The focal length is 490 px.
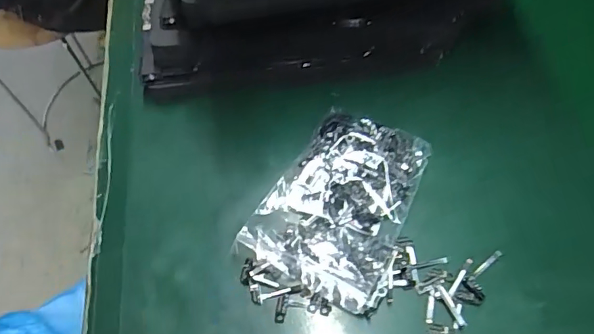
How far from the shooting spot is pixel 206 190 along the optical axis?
0.369m

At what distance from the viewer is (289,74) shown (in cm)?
40.6

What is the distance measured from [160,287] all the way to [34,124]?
1.081 m

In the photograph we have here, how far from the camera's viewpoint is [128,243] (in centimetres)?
35.3

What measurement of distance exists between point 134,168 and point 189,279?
102 mm

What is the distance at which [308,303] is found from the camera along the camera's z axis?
0.332 m

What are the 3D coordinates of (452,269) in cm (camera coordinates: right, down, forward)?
(10.8, 7.1, 33.8)

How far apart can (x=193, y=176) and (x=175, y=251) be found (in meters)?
0.060

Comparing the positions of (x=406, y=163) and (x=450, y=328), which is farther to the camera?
(x=406, y=163)

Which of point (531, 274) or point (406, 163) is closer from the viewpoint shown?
point (531, 274)

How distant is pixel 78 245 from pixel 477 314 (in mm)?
1089

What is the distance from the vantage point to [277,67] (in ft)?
1.319

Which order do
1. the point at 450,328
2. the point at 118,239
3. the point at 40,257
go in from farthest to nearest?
1. the point at 40,257
2. the point at 118,239
3. the point at 450,328

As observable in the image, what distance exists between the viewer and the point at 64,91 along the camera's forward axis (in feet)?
4.400

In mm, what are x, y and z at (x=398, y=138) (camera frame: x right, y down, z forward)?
(78, -22, 377)

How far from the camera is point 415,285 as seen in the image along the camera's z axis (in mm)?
333

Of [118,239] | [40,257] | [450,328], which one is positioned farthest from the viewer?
[40,257]

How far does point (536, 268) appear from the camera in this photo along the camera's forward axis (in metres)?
0.336

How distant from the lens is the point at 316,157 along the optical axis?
1.205 feet

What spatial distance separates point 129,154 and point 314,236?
16.4cm

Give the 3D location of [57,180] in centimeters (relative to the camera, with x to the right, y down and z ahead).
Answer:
(-59.8, 3.5, 122.5)

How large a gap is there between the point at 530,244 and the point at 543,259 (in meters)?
0.013
